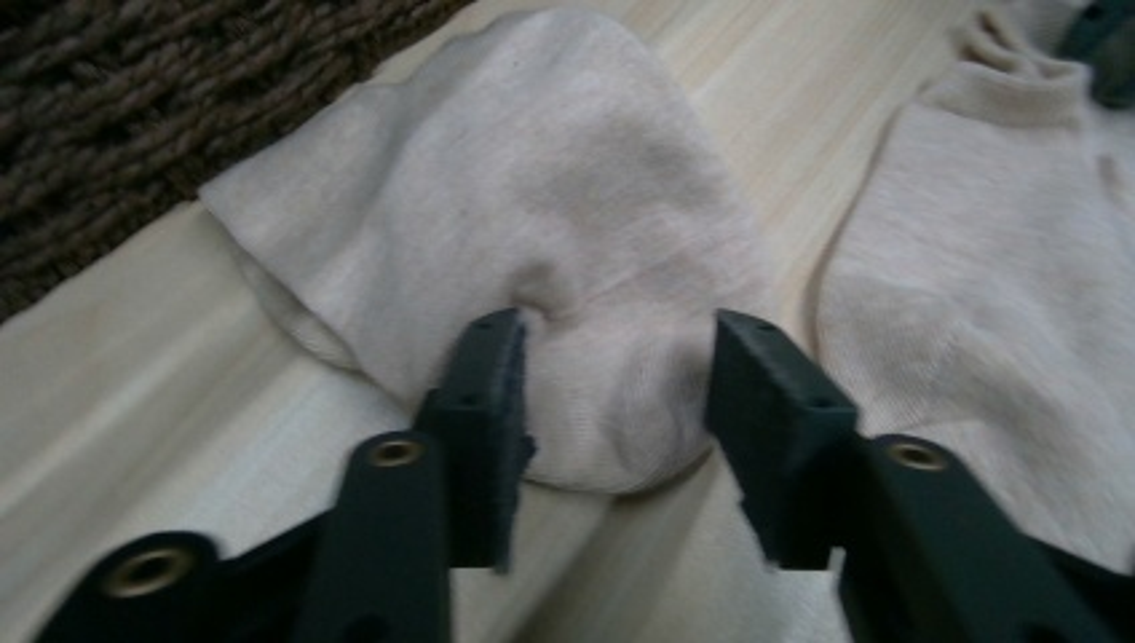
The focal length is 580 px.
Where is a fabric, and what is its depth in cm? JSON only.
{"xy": [509, 180], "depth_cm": 10.9}
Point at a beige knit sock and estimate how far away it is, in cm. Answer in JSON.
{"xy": [975, 309], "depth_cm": 12.9}
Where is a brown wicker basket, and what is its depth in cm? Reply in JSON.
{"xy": [156, 87], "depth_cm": 11.2}
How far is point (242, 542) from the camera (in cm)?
10.2
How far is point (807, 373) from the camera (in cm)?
7.6
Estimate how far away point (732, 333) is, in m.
0.090
